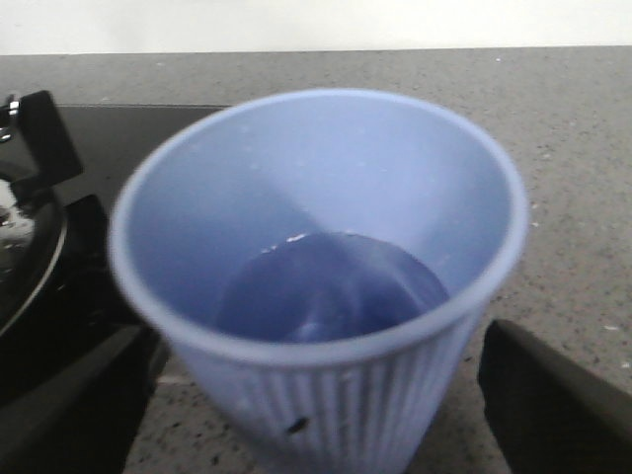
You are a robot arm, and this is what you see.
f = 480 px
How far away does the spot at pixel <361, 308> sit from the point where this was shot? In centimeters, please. Maybe 13.1 centimeters.
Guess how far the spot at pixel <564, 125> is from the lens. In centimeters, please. 30.1 centimeters or so.
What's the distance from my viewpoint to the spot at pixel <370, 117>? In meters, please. It's 0.122 meters away.
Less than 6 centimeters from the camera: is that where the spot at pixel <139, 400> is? nope
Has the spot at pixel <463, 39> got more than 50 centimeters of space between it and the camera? nope
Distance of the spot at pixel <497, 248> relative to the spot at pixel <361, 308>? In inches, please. Straight line: 1.7 inches.
